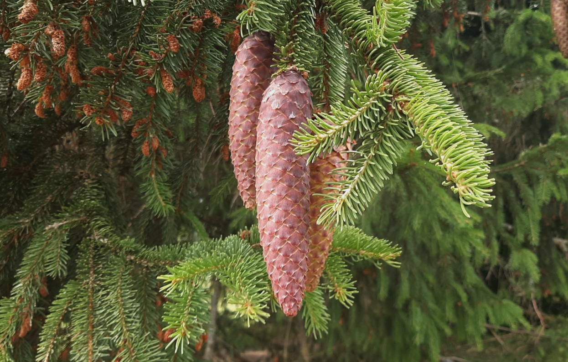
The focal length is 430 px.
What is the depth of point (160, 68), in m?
0.306
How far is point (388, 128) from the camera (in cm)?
22.5
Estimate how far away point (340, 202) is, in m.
0.210
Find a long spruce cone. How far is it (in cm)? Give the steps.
Position in the image: (283, 188)
Opposite edges: (281, 74), (288, 316)
Span in pixels = √((288 − 281)² + (316 − 74)²) = 242 px
Actual span ≈ 12.8 cm
Depth = focal length × actual span / span in pixels = 430 × 12.8 / 242 = 22.7 cm
